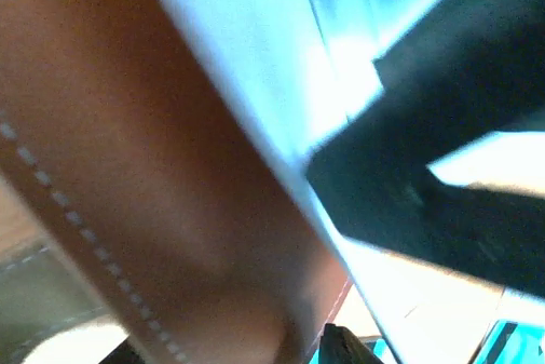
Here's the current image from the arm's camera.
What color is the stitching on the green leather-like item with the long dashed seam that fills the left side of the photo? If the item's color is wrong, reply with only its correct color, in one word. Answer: Brown
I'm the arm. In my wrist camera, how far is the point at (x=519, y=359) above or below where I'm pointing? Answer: In the gripper frame, the point at (x=519, y=359)'s up/down displacement from the approach line is 0.100 metres down.
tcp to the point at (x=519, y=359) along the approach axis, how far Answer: The approach-axis offset between the TCP and the point at (x=519, y=359) is 0.093 metres.
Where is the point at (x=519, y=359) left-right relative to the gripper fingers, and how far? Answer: Measured left/right from the fingertips, the point at (x=519, y=359) sits 0.145 metres right.
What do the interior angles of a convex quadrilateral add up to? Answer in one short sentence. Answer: They add up to 360 degrees.
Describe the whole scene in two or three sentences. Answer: This is a blurry, bright close-up in which a smooth item with light stitching along its edge takes up much of the left side. A dark, angular shape reaches in from the right in front of pale blue and white areas. Small bits of turquoise and black show near the bottom.
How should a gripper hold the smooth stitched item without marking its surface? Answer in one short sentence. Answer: Grip it gently by its edges with light, even pressure so the surface isn't scratched or creased.
